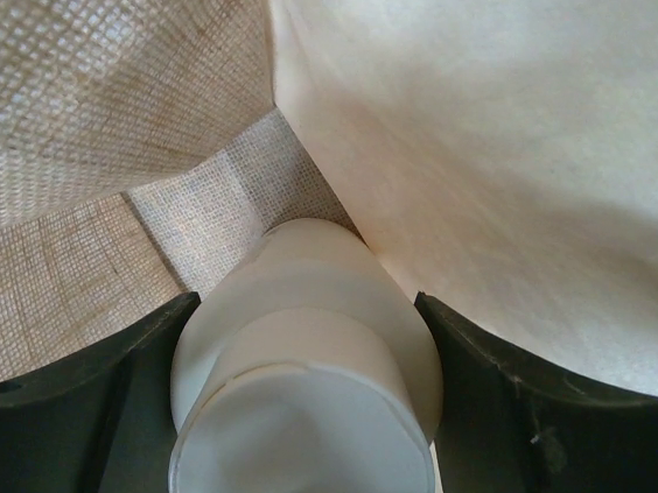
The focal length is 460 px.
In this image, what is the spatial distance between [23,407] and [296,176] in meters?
0.16

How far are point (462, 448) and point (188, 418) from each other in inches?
2.44

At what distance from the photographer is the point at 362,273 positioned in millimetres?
109

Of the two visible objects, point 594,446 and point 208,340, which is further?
point 208,340

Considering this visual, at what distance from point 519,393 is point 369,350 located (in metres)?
0.03

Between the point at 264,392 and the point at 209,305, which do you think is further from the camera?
the point at 209,305

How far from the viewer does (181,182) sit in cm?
21.0

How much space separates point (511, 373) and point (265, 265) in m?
0.06

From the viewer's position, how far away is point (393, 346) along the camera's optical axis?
107 mm

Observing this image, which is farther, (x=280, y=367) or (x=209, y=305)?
(x=209, y=305)

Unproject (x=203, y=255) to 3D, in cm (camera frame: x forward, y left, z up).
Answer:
(22.1, 6.1, -0.5)

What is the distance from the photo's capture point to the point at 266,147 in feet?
0.67

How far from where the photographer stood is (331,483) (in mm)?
81

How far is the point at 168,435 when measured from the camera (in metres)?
0.11

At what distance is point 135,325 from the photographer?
11.2 cm

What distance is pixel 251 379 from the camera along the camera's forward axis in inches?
3.05

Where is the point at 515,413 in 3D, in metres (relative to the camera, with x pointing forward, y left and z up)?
(0.076, -0.031, -0.028)

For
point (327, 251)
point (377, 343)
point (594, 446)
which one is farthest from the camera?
point (327, 251)

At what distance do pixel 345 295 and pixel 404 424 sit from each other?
0.03 meters

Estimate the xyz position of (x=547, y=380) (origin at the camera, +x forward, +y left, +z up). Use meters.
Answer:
(0.079, -0.038, -0.023)

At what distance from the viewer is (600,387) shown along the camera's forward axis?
3.00 inches

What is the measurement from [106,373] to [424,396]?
7.0 cm

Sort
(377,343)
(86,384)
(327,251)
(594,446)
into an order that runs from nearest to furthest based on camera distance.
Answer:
(594,446), (86,384), (377,343), (327,251)
